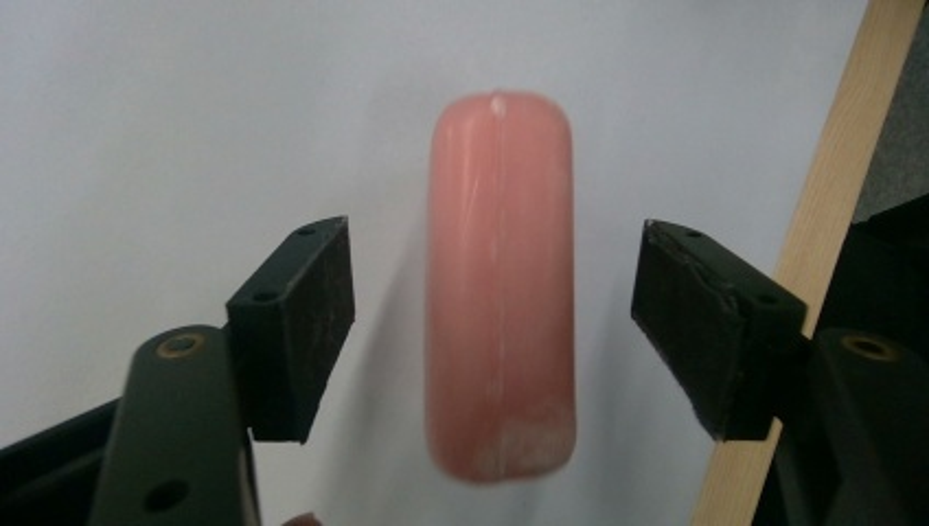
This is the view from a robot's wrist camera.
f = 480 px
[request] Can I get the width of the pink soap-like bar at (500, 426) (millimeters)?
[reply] 29 millimeters
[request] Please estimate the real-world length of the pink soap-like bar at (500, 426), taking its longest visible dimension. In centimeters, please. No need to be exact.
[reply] 8 centimeters
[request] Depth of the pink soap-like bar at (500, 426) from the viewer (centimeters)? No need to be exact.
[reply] 9 centimeters
